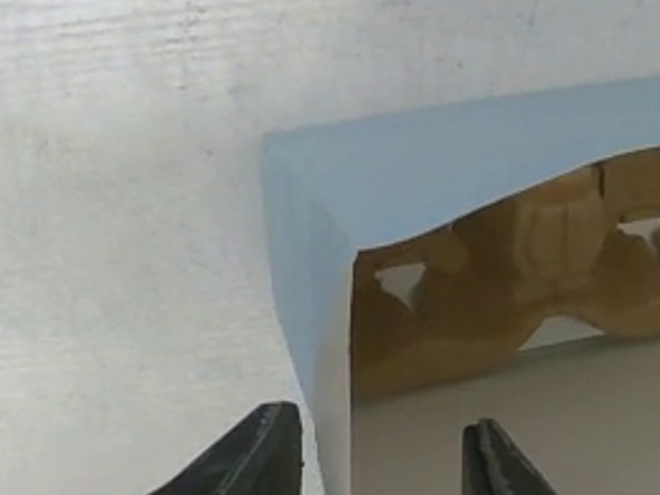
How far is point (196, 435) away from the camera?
42.4 centimetres

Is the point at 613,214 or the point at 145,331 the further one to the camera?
the point at 145,331

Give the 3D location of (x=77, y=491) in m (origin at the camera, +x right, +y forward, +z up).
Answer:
(-0.106, 0.422, -0.102)

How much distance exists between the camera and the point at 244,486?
4.27 inches

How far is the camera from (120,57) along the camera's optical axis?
393mm

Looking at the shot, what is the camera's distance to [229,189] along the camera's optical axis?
0.407 m

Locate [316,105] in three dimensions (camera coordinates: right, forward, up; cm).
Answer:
(-0.5, 40.5, 5.6)

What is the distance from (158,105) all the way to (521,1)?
0.494 feet

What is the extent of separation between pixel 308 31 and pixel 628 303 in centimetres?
16.5

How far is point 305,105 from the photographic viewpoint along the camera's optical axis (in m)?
0.404

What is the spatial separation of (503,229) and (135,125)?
148mm

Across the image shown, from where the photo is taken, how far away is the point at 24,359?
409 millimetres

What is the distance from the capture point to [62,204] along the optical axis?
0.400m

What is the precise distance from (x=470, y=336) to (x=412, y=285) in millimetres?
30

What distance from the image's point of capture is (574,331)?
16.08 inches

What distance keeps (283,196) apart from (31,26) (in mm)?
112

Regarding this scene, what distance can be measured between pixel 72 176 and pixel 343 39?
11.9 centimetres

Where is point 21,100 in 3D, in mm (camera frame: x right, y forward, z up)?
(-116, 391, 55)

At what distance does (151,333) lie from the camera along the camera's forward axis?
16.28 inches
